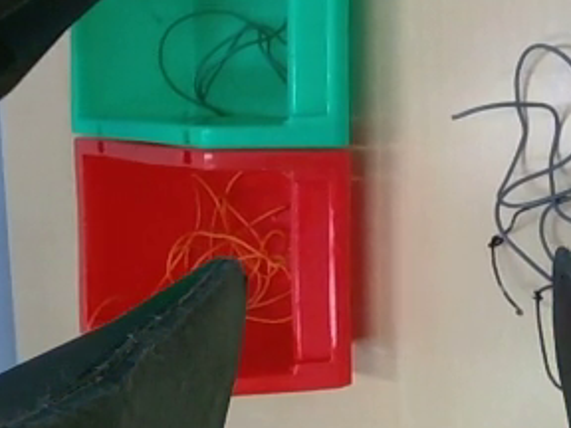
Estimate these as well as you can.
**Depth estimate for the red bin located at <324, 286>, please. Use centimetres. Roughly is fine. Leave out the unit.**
39

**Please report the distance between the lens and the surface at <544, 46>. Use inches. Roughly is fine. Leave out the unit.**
12

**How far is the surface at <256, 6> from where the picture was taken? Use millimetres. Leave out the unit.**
458

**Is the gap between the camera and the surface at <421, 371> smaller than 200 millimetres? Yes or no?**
no

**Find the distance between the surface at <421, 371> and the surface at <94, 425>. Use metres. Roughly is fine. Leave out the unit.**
0.32

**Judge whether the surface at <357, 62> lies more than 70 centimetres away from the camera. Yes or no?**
no

